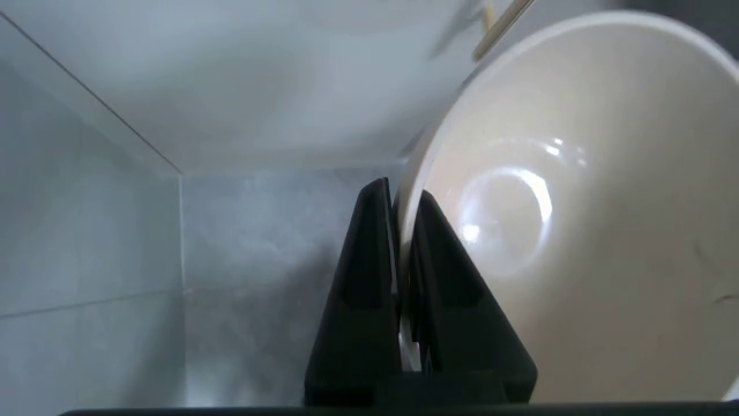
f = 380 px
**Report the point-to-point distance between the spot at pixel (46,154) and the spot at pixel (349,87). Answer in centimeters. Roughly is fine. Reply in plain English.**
Around 31 cm.

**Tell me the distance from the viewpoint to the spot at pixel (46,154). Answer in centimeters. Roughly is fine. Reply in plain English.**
I'd estimate 36 cm.

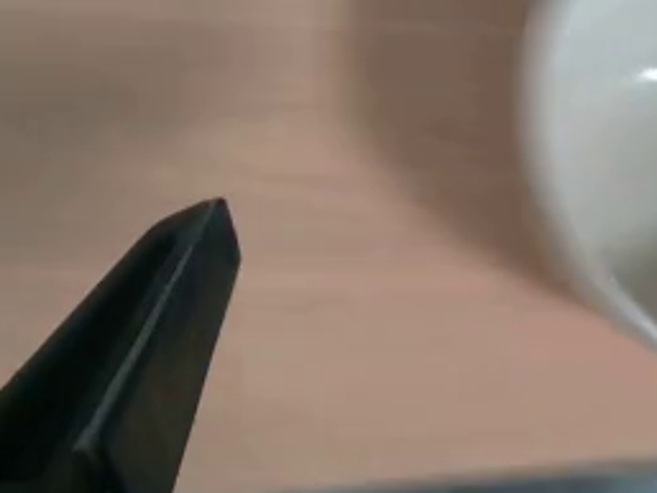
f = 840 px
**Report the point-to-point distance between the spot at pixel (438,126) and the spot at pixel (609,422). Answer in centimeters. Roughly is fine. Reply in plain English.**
Around 12 cm.

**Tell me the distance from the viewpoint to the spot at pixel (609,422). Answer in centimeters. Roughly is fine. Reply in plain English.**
I'd estimate 28 cm.

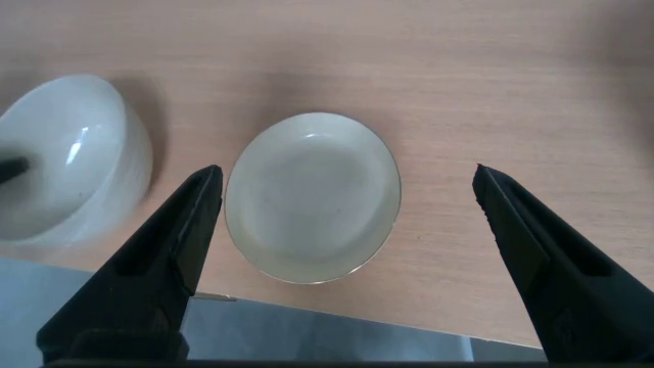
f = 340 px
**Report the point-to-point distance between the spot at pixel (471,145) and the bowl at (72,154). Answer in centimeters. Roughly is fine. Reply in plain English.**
Around 40 cm.

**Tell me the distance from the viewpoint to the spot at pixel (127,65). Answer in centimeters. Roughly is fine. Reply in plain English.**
I'd estimate 42 cm.

